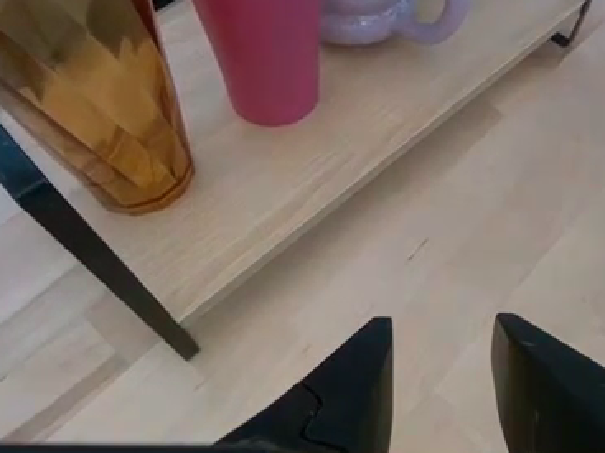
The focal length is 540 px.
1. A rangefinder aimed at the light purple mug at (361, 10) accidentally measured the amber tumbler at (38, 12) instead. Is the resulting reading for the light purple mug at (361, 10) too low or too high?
Too low.
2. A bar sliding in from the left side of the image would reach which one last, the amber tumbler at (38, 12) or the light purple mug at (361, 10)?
The light purple mug.
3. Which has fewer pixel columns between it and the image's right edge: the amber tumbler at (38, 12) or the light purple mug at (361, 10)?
The light purple mug.
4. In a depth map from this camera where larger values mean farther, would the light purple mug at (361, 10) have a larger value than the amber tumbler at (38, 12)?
Yes.
